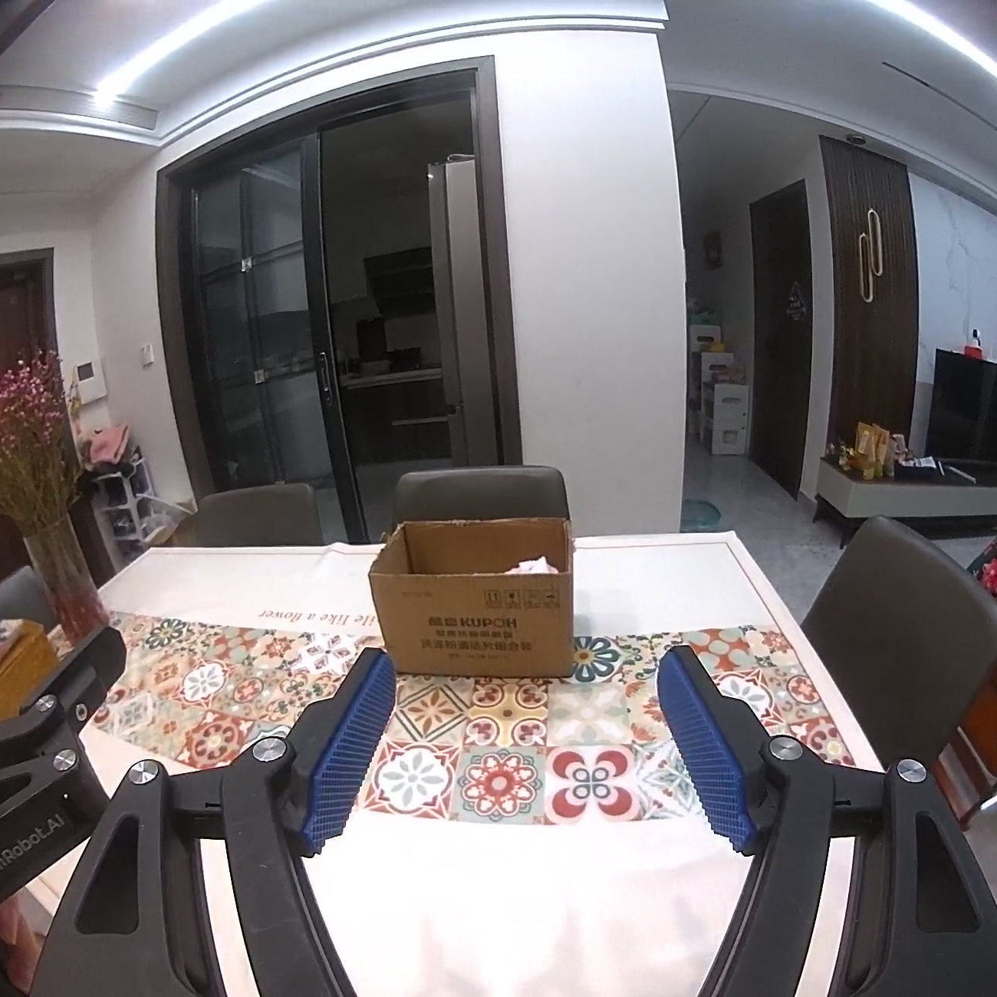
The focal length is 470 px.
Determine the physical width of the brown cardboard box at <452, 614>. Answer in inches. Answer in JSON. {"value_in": 8.8}
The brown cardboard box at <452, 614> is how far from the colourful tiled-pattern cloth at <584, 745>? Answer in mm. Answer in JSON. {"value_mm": 205}
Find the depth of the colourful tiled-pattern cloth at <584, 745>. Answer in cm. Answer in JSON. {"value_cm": 45.6}
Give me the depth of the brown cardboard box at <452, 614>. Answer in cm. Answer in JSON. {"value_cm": 51.9}
